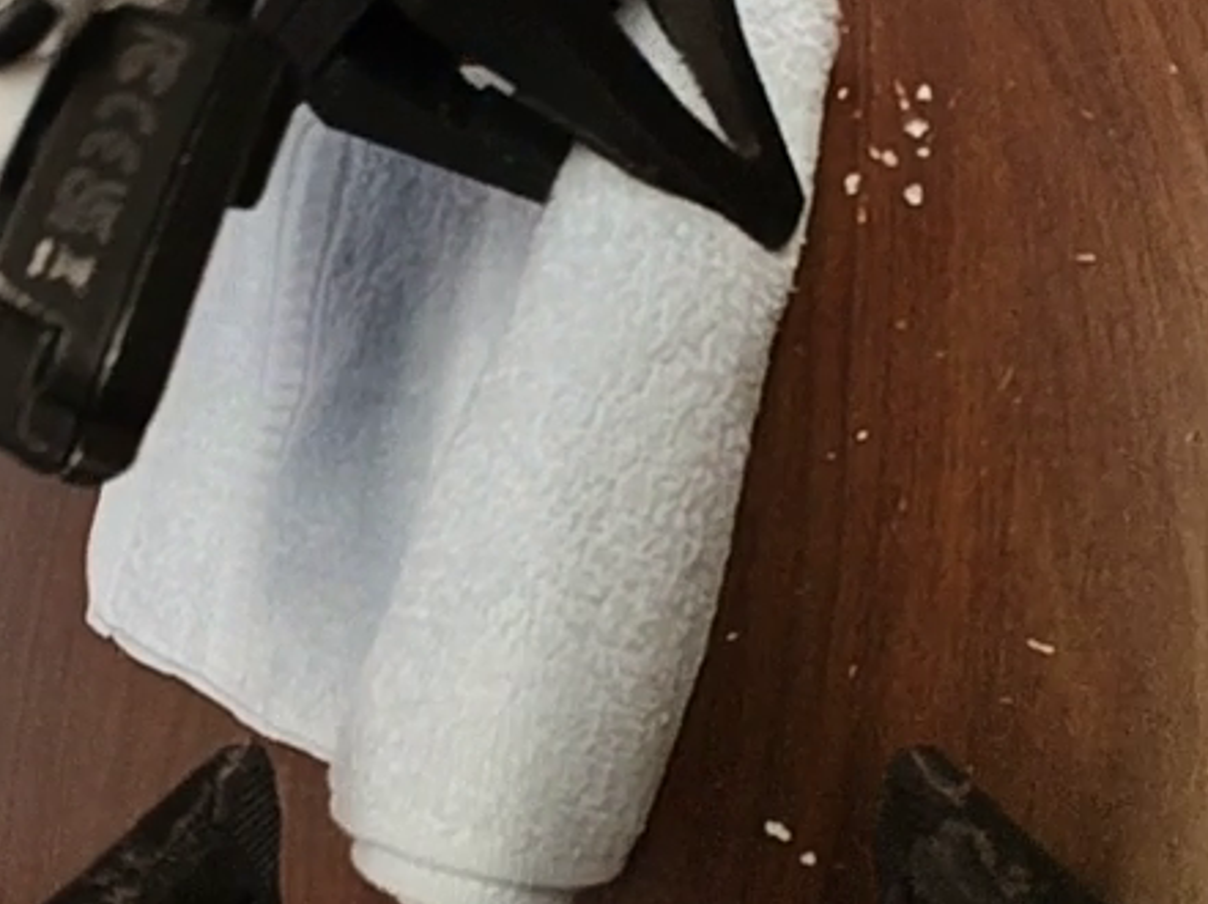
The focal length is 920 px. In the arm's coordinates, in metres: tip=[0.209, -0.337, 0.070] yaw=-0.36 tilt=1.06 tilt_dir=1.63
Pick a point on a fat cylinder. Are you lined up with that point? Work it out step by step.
Fat cylinder: pixel (598, 494)
Going straight down, the gripper lands at: (786, 792)
Error right in the image ≈ -0.007 m
Error up in the image ≈ 0.042 m
Image right, in the arm's axes = (cos(yaw), sin(yaw)) = (cos(-0.36), sin(-0.36)) = (0.936, -0.352)
Image up, in the arm's axes = (-sin(yaw), cos(yaw)) = (0.352, 0.936)
Move = error right * image right + error up * image up = -0.007 * (0.936, -0.352) + 0.042 * (0.352, 0.936) = (0.008, 0.042) m
New position = tip + move = (0.209, -0.337) + (0.008, 0.042) = (0.217, -0.295) m
Distance to move = sqrt(0.008^2 + 0.042^2) = 0.043 m
Lined up (within 0.02 m)? 0.043 >= 0.02, so no
